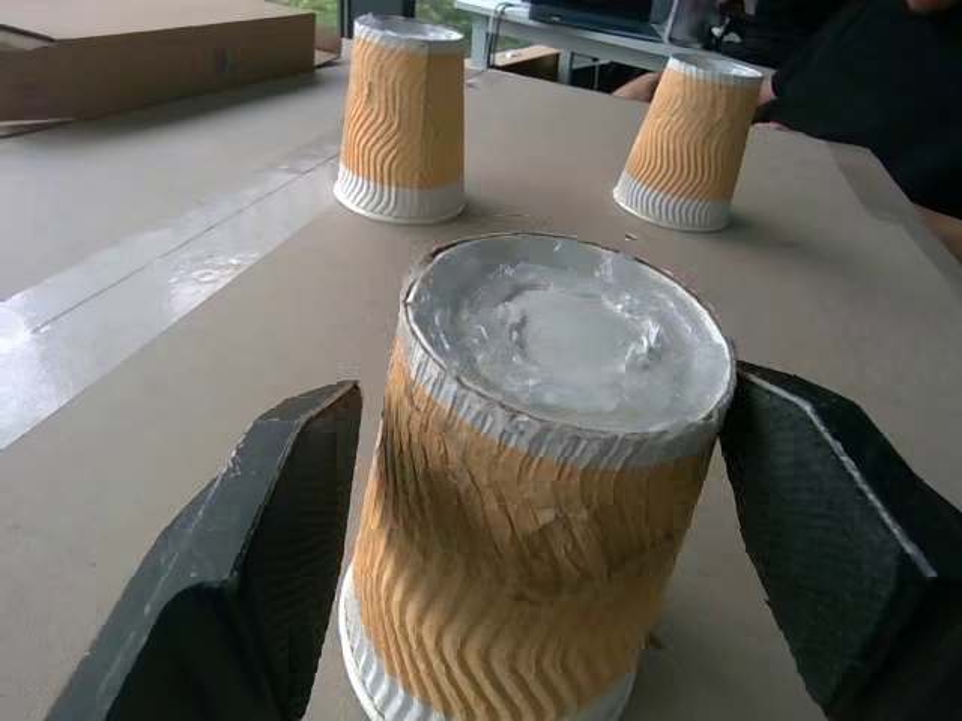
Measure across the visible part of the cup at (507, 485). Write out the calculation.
Physical size ≈ 4.9 cm
Endpoints: (373, 459), (690, 522)
Apparent size = √((690 - 373)² + (522 - 459)²) = 323 px
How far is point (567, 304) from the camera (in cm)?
9.7
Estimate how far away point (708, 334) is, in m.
0.090
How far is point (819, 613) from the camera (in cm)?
7.1
